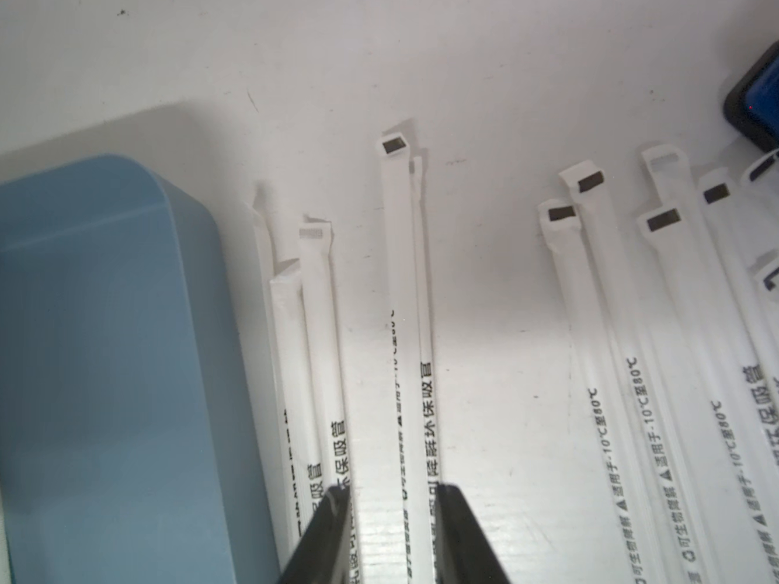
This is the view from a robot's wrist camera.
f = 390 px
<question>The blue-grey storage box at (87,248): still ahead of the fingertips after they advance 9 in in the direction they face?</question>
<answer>no</answer>
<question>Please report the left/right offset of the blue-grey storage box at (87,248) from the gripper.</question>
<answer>left by 138 mm</answer>
